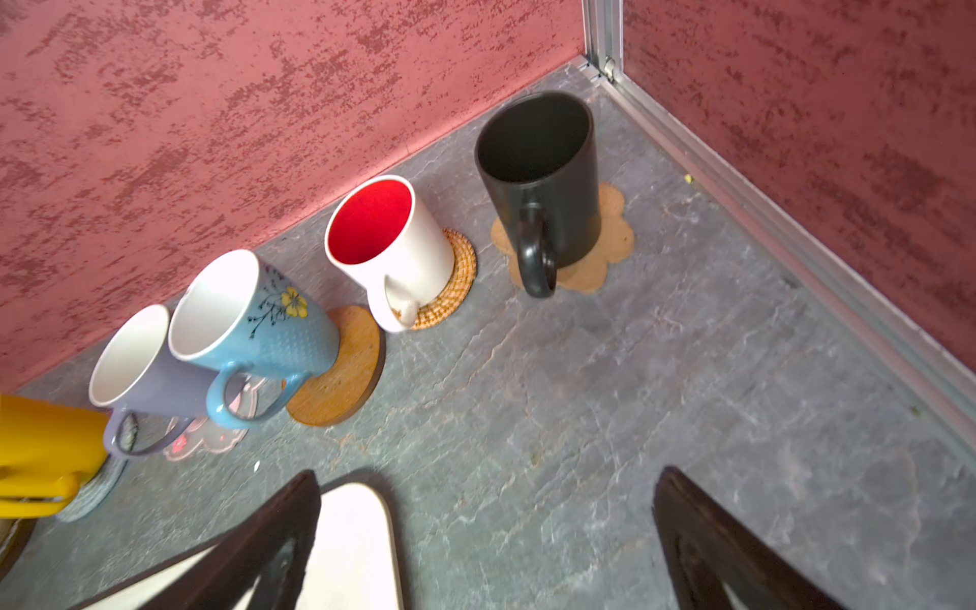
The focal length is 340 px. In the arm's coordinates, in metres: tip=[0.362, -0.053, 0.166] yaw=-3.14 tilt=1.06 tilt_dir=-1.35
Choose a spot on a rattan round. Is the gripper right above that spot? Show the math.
Rattan round: pixel (457, 279)
Spot straight below the gripper: (569, 513)
Gap right in the image: about -0.081 m
Gap up in the image: about 0.178 m
Image right, in the arm's axes = (cos(yaw), sin(yaw)) = (cos(-3.14), sin(-3.14)) = (-1.000, -0.002)
Image up, in the arm's axes = (-sin(yaw), cos(yaw)) = (0.002, -1.000)
Move = gap right * image right + gap up * image up = -0.081 * (-1.000, -0.002) + 0.178 * (0.002, -1.000) = (0.081, -0.178) m
Target = tip + move = (0.362, -0.053) + (0.081, -0.178) = (0.443, -0.231) m
Length of the move = sqrt(0.081^2 + (-0.178)^2) = 0.196 m
Lined up (within 0.02 m)? 0.196 >= 0.02, so no
